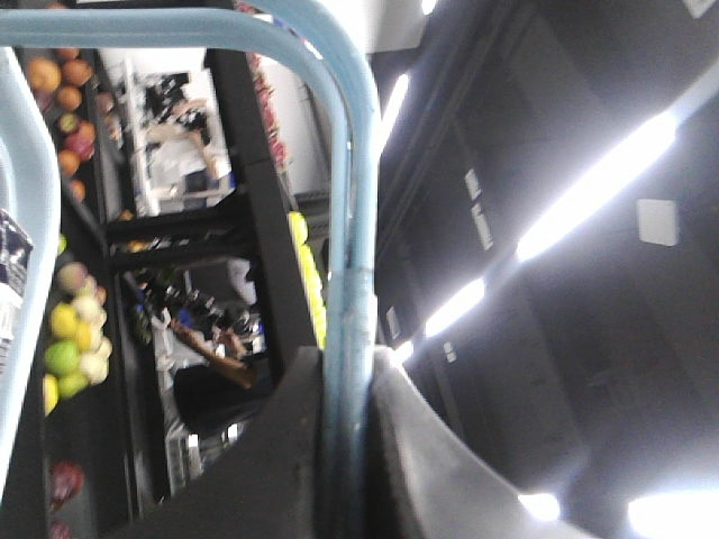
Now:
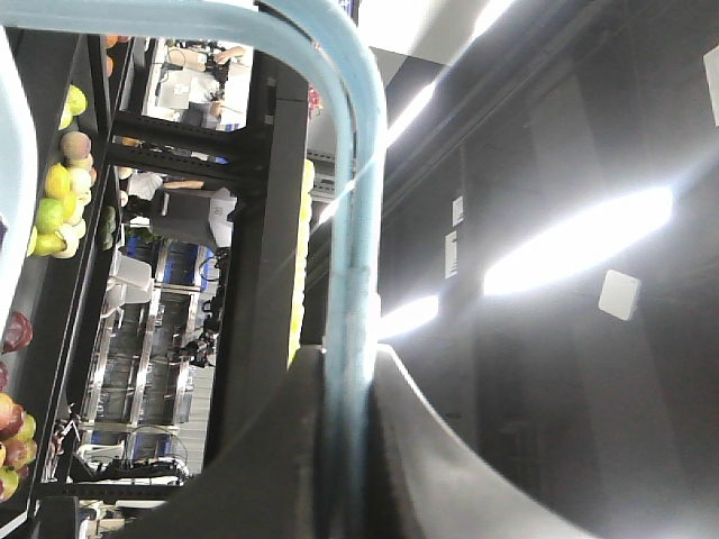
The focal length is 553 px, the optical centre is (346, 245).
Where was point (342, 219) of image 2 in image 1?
moved
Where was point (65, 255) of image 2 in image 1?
[96, 384]
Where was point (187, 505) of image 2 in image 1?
on the gripper
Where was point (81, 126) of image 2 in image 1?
[75, 252]
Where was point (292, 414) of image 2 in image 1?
on the gripper
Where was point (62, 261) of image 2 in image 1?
[98, 385]
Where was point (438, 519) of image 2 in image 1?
on the gripper
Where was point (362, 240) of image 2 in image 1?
moved
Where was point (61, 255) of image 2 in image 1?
[91, 386]
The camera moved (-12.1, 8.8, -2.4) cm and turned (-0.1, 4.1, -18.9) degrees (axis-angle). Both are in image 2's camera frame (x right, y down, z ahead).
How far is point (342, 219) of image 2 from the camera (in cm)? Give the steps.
Match in image 1: it moved, so can't triangulate
Depth: about 10.6 cm
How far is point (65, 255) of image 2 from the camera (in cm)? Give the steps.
Match in image 1: (96, 384)
Lens distortion: small
With the camera's turn undone = (96, 384) rotated by (0.1, -4.1, 18.9) degrees = (14, 290)
Parallax in x = 14 - 65 = -51 px
Pixels from centre = 14 - 346 = -332 px
Depth = (focal length * move right - pixels from centre * move ahead) / parallax = (553 * (-12.1) - (-332) * (-2.4)) / (-51) = (-6691.3 - 796.8) / (-51) = -7488.1 / (-51) = 146.8 cm
